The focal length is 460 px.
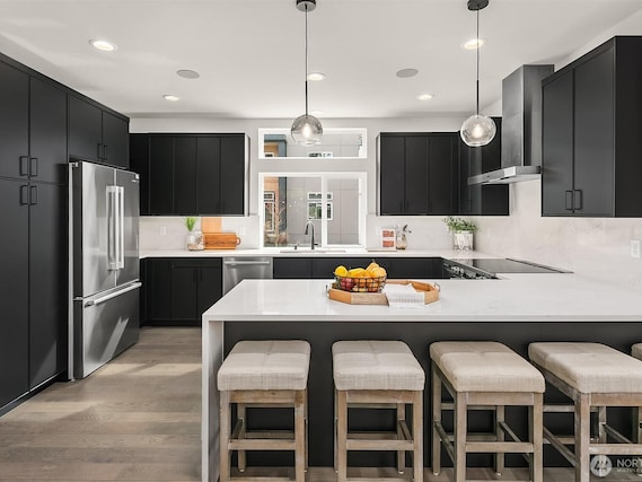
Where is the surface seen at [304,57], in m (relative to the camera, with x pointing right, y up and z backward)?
(-0.13, 1.45, -3.66)

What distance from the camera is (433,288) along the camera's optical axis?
248 cm

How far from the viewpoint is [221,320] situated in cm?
207

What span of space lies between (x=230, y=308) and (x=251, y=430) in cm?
72

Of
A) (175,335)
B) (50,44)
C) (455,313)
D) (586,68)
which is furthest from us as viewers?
(175,335)

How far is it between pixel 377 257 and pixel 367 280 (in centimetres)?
290

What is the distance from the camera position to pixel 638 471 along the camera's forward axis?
2294mm

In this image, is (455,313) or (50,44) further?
(50,44)

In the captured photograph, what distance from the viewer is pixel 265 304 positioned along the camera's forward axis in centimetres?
232

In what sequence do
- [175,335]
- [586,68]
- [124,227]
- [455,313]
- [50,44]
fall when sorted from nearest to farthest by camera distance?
1. [455,313]
2. [586,68]
3. [50,44]
4. [124,227]
5. [175,335]

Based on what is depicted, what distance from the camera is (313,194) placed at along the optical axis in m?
6.12

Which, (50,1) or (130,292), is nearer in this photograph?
(50,1)

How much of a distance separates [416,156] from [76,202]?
11.7ft

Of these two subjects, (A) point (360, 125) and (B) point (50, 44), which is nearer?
(B) point (50, 44)

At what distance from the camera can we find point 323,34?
322 centimetres

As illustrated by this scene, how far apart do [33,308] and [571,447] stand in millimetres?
3524

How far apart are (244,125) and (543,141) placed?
3772 mm

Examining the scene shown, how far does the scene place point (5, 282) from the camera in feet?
10.0

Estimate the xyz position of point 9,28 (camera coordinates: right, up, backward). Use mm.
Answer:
(-2107, 1437, -3194)

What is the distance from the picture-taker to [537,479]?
6.36 ft

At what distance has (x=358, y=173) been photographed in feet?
19.5

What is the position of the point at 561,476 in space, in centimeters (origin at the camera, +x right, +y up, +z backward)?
(120, -118, -229)

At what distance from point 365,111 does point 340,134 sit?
658 mm
